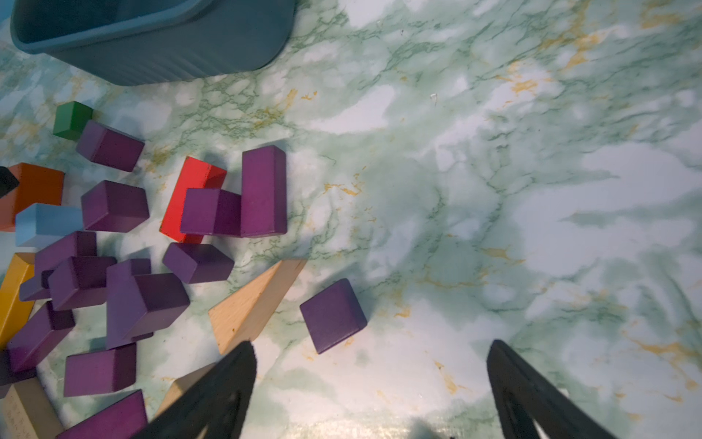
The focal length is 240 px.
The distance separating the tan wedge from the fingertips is 7.9 cm.
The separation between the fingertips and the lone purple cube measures 5.2 cm.
